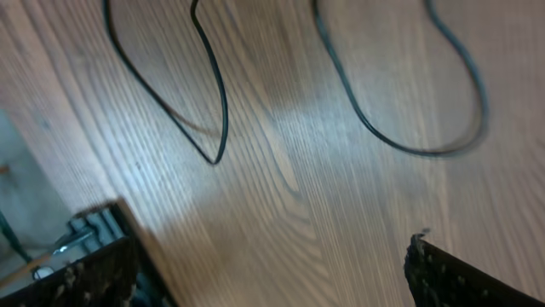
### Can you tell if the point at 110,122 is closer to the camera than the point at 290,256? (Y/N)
Y.

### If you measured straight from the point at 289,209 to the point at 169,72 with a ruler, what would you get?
19.4 cm.

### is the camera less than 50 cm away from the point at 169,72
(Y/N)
Y.

